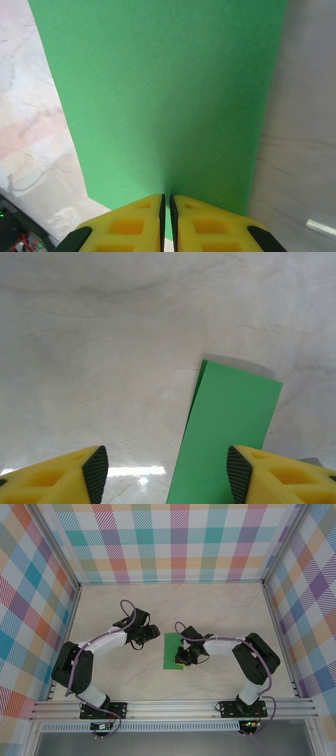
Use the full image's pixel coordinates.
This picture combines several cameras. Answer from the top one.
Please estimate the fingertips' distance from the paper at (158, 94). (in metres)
0.052
